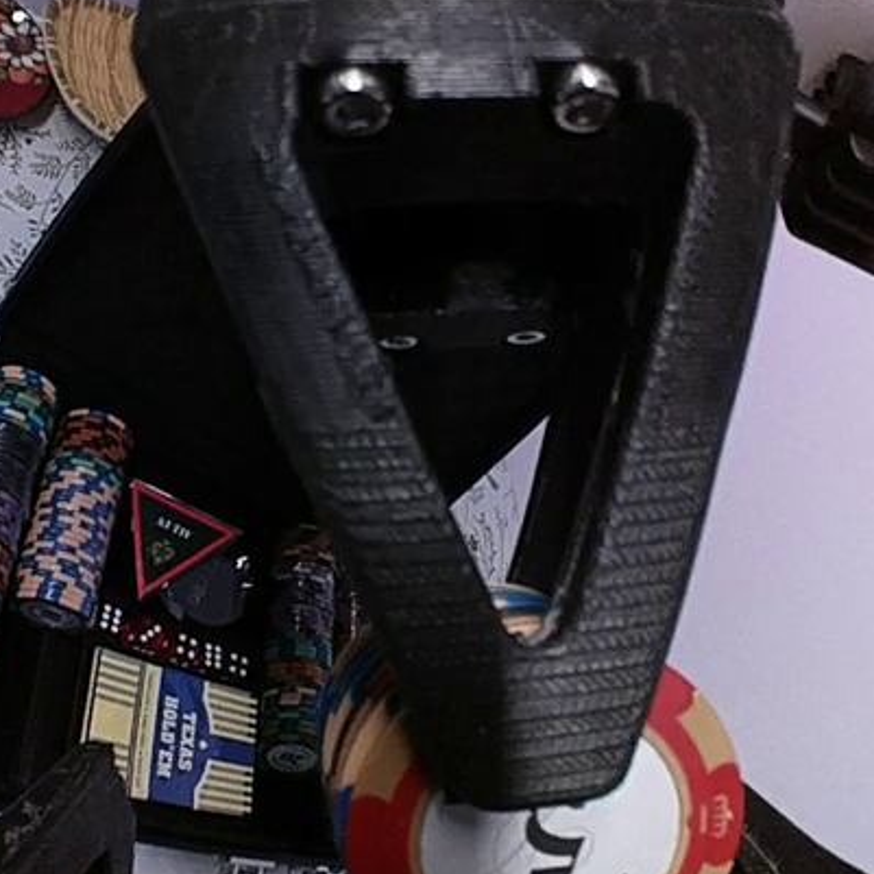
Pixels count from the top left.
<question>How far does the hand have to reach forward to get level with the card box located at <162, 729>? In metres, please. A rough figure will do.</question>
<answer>0.15 m</answer>
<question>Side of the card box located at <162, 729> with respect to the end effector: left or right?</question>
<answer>left</answer>
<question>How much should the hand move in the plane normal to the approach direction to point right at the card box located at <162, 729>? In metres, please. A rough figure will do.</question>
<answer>left by 0.10 m, down by 0.18 m</answer>
